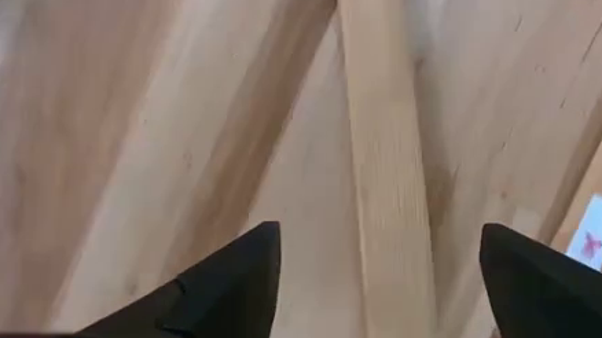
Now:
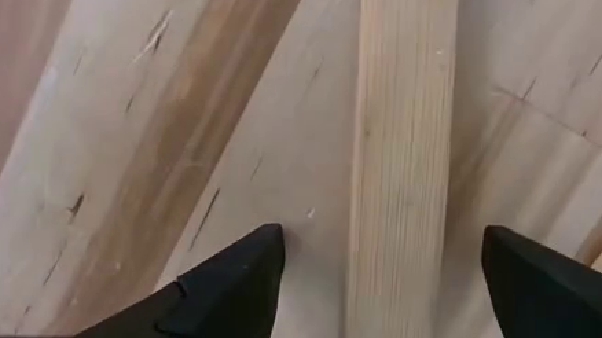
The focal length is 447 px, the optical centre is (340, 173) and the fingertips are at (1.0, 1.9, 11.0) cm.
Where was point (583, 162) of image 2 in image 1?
[507, 216]
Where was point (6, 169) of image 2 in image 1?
[79, 264]
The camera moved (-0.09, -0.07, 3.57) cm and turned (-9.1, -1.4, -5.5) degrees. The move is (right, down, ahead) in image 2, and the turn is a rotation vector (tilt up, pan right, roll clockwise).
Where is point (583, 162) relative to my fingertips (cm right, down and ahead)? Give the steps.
In image 1: (507, 216)
Lens distortion: small
Without the rotation = (507, 216) rotated by (9.1, 1.4, 5.5) degrees = (517, 161)
Shift in x = 517 − 583 = -66 px
Pixels from centre = 517 − 340 = 177 px
Depth = (focal length × move right − pixels from centre × move ahead) ÷ shift = (447 × (-0.09) − 177 × 3.57) ÷ (-66) = (-40.23 − 631.89) ÷ (-66) = -672.12 ÷ (-66) = 10.2 cm
Right of the camera = (x − centre x) × depth ÷ focal length = (583 − 340) × 10.2 ÷ 447 = 5.5 cm
Down from the camera = (y − centre y) × depth ÷ focal length = (162 − 173) × 10.2 ÷ 447 = -0.3 cm
Offset = (right, down, depth) − fingertips = (5.5, -0.3, 10.2) − (1.0, 1.9, 11.0) = (4.5, -2.2, -0.8) cm
Between the fingers? no
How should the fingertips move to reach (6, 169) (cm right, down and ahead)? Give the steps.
In image 1: (79, 264)
Lens distortion: small
Without the rotation = (79, 264) rotated by (9.1, 1.4, 5.5) degrees = (93, 167)
Shift in x = 93 − 6 = 87 px
Pixels from centre = 93 − 340 = -247 px
Depth = (focal length × move right − pixels from centre × move ahead) ÷ shift = (447 × (-0.09) − (-247) × 3.57) ÷ 87 = (-40.23 − (-881.79)) ÷ 87 = 841.56 ÷ 87 = 9.7 cm
Right of the camera = (x − centre x) × depth ÷ focal length = (6 − 340) × 9.7 ÷ 447 = -7.2 cm
Down from the camera = (y − centre y) × depth ÷ focal length = (169 − 173) × 9.7 ÷ 447 = -0.1 cm
Offset = (right, down, depth) − fingertips = (-7.2, -0.1, 9.7) − (1.0, 1.9, 11.0) = (-8.2, -2.0, -1.3) cm
Between the fingers? no
